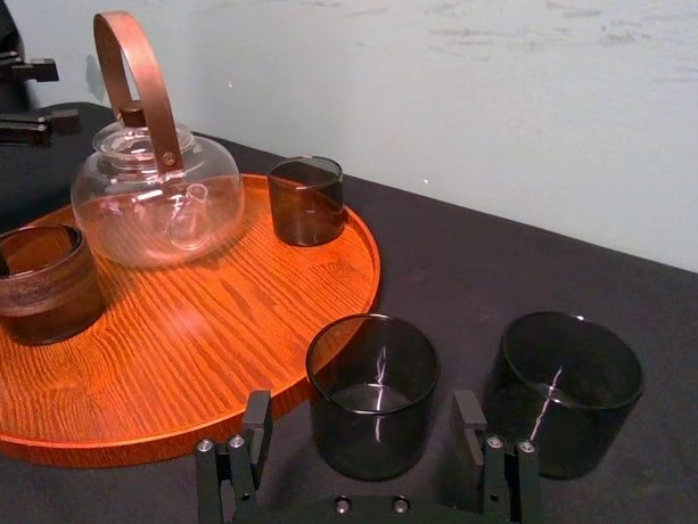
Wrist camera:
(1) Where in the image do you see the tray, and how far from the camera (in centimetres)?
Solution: 208,320, 32.4 cm
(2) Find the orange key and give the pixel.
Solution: I can't answer that: there isn't an orange key in the photo.
